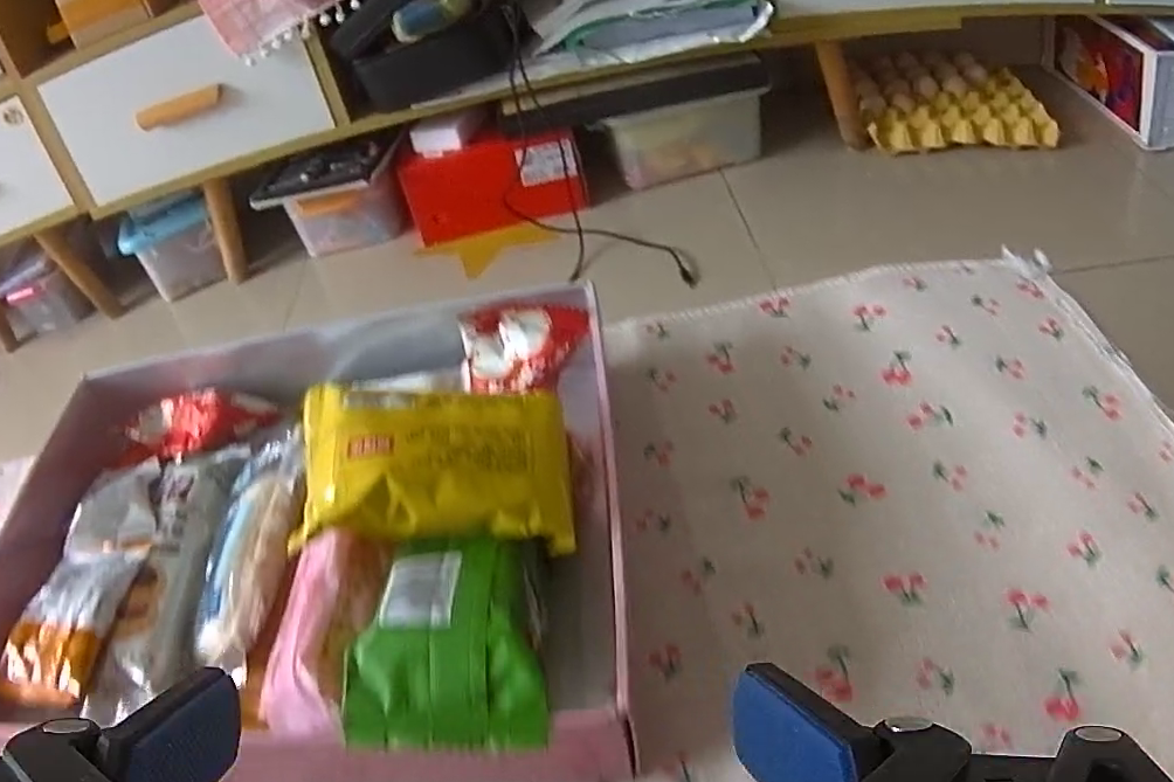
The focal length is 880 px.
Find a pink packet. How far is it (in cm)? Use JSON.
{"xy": [311, 632], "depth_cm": 25.2}
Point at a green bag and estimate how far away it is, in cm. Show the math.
Pixel: (451, 650)
Edges: (352, 643), (533, 643)
Apparent size = 533 - 352 = 181 px
Actual size ~ 5.0 cm
Depth = focal length * actual size / apparent size = 880 * 5.0 / 181 = 24.3 cm
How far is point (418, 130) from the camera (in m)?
1.06
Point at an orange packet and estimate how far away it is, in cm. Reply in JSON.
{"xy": [60, 638], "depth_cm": 28.6}
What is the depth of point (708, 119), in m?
1.04
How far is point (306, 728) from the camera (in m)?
0.24
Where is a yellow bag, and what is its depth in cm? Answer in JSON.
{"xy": [440, 463], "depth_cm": 26.0}
